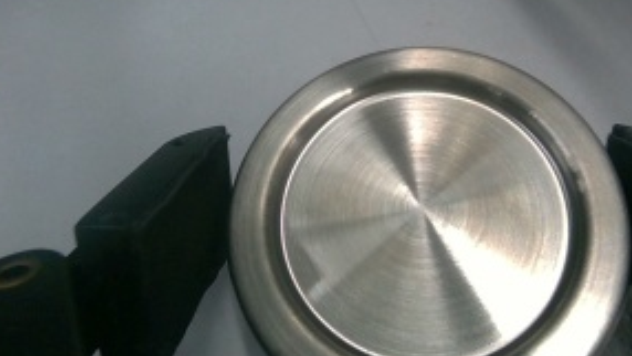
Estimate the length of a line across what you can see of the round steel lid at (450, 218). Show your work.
Physical span ≈ 6.1 cm
Edge pixels: (233, 218), (624, 218)
Span in pixels = 624 - 233 = 391 px
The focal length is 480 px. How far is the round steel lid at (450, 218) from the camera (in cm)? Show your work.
Depth = focal length · physical span / span in pixels = 480 · 6.1 / 391 = 7.5 cm
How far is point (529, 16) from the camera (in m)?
0.13
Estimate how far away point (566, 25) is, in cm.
12.9
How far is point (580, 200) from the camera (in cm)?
7.5
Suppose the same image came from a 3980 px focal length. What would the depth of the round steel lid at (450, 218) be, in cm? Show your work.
Depth = focal length · physical span / span in pixels = 3980 · 6.1 / 391 = 62.1 cm
